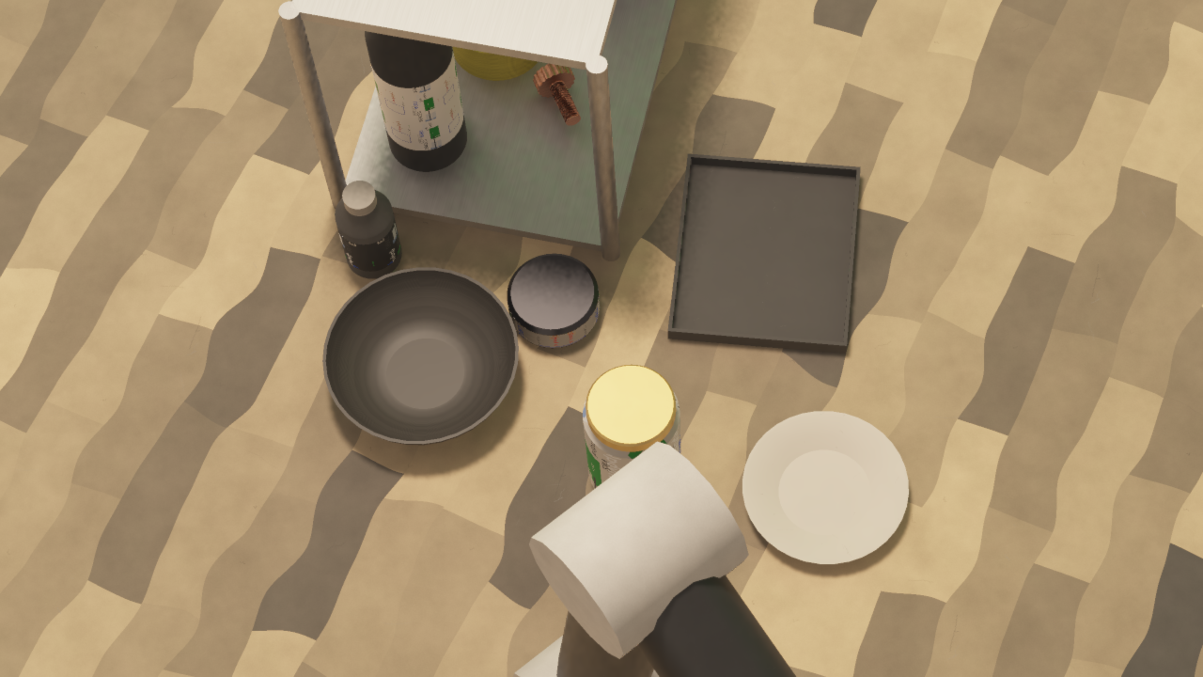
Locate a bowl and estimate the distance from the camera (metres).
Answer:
(420, 355), 2.275 metres

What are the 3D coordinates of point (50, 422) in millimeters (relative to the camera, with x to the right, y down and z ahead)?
(-508, 78, 2264)

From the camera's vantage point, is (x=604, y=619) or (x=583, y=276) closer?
(x=604, y=619)

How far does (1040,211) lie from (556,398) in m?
0.493

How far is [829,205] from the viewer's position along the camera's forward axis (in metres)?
2.329

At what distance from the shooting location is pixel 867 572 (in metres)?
2.167

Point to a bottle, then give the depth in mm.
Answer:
[367,230], 2243 mm

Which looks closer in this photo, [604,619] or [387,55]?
[604,619]

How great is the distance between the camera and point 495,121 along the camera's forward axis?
2.375 metres

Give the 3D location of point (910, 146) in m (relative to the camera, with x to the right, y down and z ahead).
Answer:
(0.296, -0.185, 2.358)

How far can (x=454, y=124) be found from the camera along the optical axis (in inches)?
90.84

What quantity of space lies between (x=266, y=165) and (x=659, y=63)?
0.395 m

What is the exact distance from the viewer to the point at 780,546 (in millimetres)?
2163

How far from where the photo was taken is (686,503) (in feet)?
5.187

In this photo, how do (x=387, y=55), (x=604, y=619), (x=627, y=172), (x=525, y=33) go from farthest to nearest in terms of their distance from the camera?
(x=627, y=172) > (x=387, y=55) > (x=525, y=33) > (x=604, y=619)

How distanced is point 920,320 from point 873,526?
216 mm

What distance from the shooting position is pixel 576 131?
2367 mm

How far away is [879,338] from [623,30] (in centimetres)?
41.1

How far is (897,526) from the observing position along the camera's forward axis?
2.167 meters
